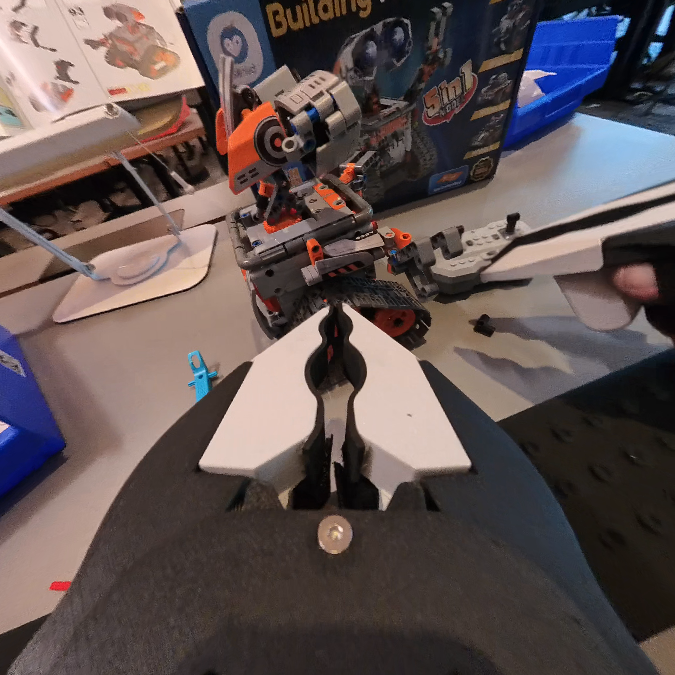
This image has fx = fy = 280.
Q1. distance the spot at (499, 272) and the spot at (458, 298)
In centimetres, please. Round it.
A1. 10 cm

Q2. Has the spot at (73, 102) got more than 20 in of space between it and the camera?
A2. no

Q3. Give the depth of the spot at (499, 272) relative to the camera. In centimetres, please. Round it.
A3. 18 cm

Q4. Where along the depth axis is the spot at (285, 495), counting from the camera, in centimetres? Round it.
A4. 8 cm

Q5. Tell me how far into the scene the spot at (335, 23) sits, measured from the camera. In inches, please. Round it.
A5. 10 in

